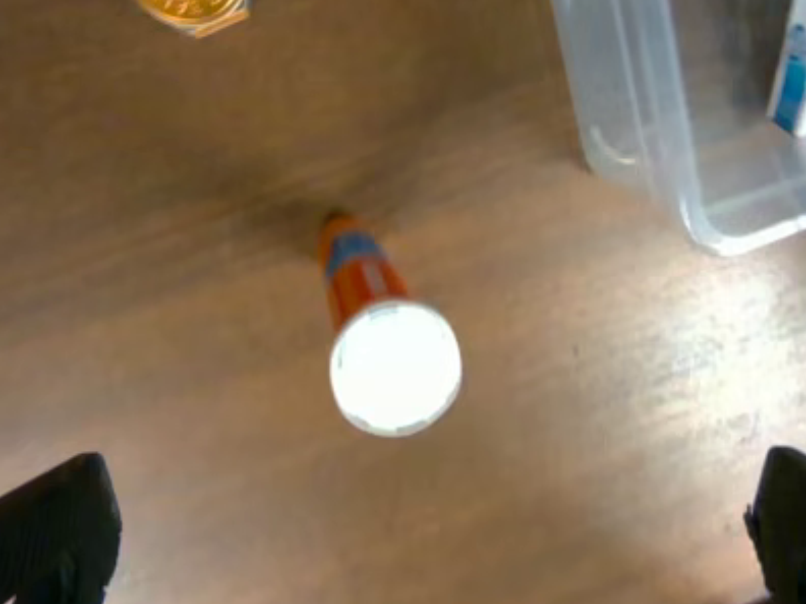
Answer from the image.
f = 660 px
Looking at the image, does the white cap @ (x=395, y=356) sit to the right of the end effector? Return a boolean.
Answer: False
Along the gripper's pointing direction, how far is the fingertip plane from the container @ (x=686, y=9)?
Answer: 259 mm
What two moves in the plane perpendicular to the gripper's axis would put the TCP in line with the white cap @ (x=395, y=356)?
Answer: 11 mm to the left, then 27 mm down
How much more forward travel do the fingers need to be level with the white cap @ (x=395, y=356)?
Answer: 71 mm
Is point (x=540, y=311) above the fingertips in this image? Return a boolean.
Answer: True
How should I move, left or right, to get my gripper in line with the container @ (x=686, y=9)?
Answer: Right
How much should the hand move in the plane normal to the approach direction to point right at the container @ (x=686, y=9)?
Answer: 116 mm to the right, then 39 mm up
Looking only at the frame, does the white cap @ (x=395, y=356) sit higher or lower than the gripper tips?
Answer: Higher
